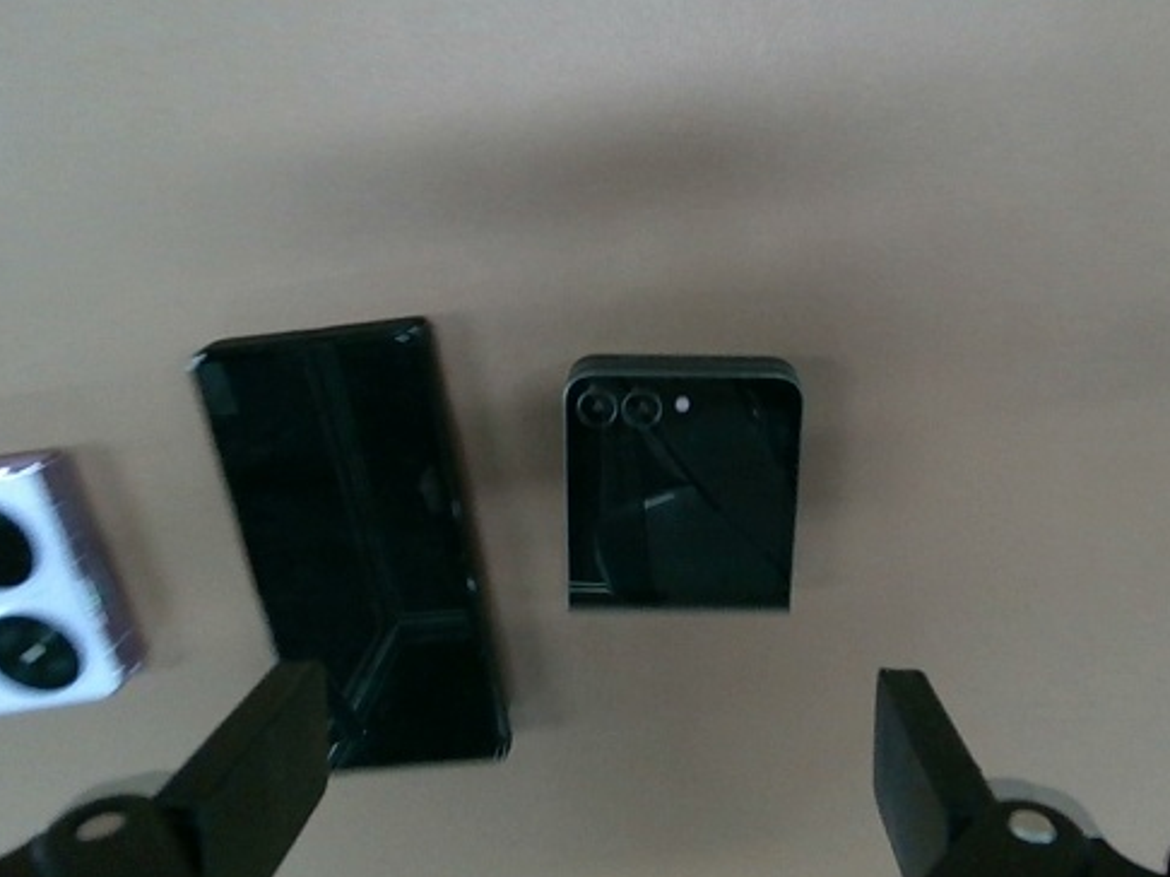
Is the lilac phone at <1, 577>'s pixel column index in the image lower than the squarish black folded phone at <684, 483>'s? Yes.
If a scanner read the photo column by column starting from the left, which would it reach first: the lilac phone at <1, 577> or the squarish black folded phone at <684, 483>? The lilac phone.
